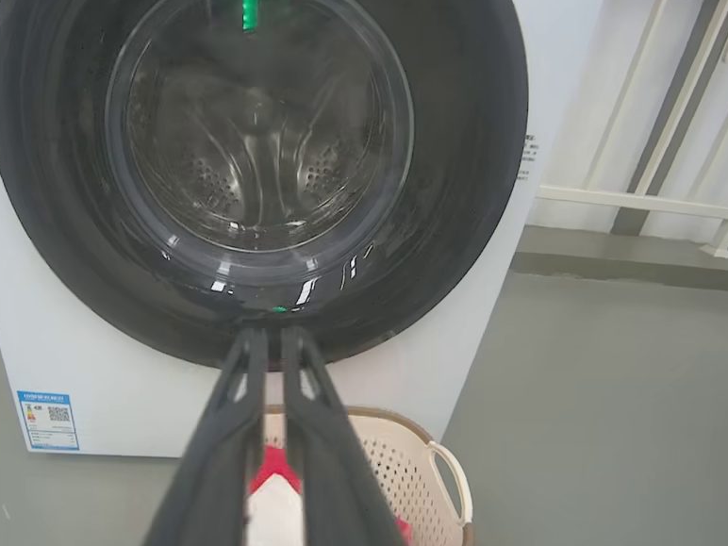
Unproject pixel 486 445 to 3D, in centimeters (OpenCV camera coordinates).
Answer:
(21.6, 30.8, 84.2)

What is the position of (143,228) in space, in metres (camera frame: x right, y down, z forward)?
(-0.243, -0.050, 0.482)

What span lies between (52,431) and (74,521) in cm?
12.7

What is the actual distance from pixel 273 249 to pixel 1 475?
0.52m

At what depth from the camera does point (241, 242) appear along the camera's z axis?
53.8cm

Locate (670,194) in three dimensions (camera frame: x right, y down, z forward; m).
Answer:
(1.112, -0.282, 1.880)

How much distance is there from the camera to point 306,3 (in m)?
0.42

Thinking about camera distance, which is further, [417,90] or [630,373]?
[630,373]

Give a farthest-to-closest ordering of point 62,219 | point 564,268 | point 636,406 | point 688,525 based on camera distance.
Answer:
point 564,268, point 636,406, point 688,525, point 62,219

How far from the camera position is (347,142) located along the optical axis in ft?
1.64

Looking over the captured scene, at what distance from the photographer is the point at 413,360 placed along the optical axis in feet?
2.04

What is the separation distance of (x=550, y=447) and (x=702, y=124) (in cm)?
147.5

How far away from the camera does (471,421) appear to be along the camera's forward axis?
2.934ft

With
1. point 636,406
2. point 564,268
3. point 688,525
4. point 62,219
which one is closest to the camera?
point 62,219

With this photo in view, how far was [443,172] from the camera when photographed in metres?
0.48

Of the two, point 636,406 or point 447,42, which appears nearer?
point 447,42

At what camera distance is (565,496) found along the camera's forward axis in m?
0.78

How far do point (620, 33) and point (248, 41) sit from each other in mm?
1545

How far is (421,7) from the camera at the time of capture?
16.28 inches

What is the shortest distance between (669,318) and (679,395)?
43.4cm

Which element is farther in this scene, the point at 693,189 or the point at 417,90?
the point at 693,189

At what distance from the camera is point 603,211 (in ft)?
6.25

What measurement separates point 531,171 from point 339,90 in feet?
0.73
